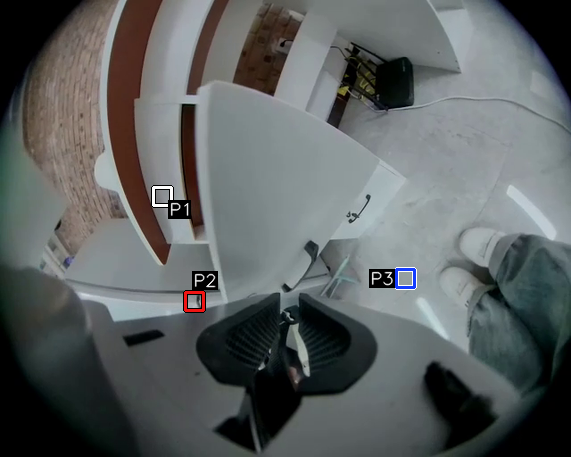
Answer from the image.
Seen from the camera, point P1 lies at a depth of 20.1 cm.
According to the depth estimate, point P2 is 41.4 cm from the camera.
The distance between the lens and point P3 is 37.7 cm.
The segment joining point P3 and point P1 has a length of 73.3 cm.
